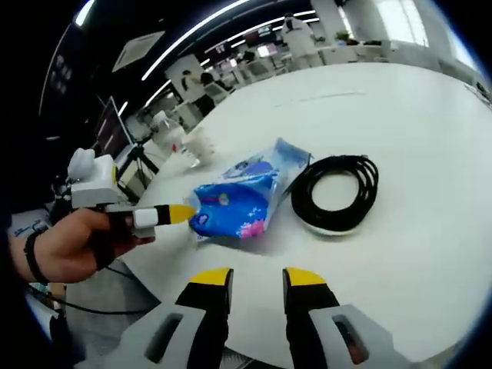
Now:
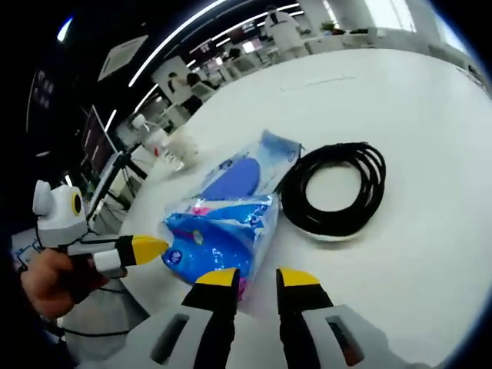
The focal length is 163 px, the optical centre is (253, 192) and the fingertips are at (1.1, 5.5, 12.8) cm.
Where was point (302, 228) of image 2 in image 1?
[307, 222]
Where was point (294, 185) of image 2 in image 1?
[302, 188]
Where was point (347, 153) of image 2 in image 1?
[348, 164]
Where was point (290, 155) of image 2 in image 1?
[300, 162]
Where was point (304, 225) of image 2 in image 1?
[308, 220]
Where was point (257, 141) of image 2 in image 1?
[271, 147]
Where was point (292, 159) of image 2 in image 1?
[302, 166]
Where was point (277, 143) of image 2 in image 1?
[290, 151]
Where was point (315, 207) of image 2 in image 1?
[319, 207]
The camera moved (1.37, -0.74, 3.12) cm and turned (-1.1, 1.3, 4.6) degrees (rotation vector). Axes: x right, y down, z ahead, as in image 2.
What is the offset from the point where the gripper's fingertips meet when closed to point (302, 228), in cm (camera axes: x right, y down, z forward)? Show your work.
In image 1: (307, 222)
Lens distortion: small
Corrected for the turn = (307, 222) rotated by (1.1, -1.3, -4.6) degrees = (305, 214)
Parallax in y = 214 - 228 = -14 px
Pixels from centre = 214 - 192 = 22 px
Depth = (focal length * move down - pixels from centre * move ahead) / parallax = (163 * (-0.74) - 22 * 3.12) / (-14) = (-120.62 - 68.64) / (-14) = -189.26 / (-14) = 13.5 cm
Right of the camera ~ 4.3 cm
Down from the camera ~ 3.2 cm
Offset = (right, down, depth) - fingertips = (4.3, 3.2, 13.5) - (1.1, 5.5, 12.8) = (3.2, -2.3, 0.7) cm
Between the fingers? no
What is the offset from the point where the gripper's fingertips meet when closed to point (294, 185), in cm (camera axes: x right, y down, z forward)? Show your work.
In image 1: (302, 188)
Lens distortion: small
Corrected for the turn = (302, 188) rotated by (1.1, -1.3, -4.6) degrees = (297, 181)
Parallax in y = 181 - 185 = -4 px, too small to triangulate
Depth by eye ~ 17.3 cm
Right of the camera ~ 4.5 cm
Down from the camera ~ -0.7 cm
Offset = (right, down, depth) - fingertips = (4.5, -0.7, 17.3) - (1.1, 5.5, 12.8) = (3.4, -6.2, 4.5) cm
Between the fingers? no
